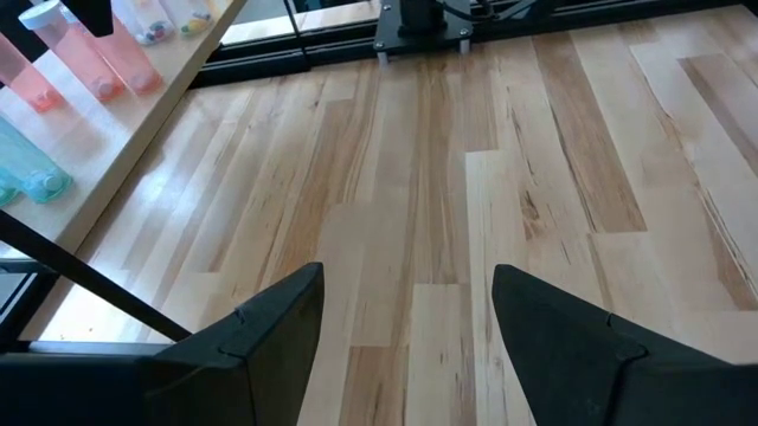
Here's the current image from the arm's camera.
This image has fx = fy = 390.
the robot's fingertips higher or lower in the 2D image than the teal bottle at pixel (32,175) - Lower
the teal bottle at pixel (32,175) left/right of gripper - Left
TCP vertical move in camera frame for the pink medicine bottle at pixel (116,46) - Up
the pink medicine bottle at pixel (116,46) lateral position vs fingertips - 21 cm left
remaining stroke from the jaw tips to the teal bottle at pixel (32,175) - 11 cm
